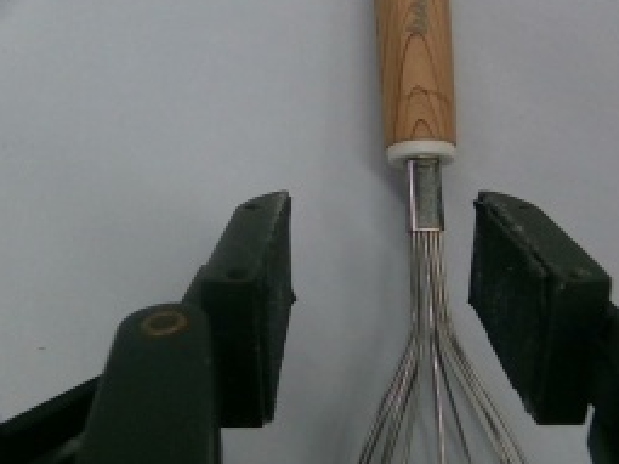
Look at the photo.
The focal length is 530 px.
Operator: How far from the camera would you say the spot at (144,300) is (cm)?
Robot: 16.6 centimeters
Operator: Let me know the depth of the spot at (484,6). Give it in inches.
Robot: 6.6 inches
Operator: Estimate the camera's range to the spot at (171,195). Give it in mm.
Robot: 168 millimeters
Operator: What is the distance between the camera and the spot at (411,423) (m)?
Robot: 0.155 meters
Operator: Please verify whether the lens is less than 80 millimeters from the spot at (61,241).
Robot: no
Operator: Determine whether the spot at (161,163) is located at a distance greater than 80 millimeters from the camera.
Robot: yes
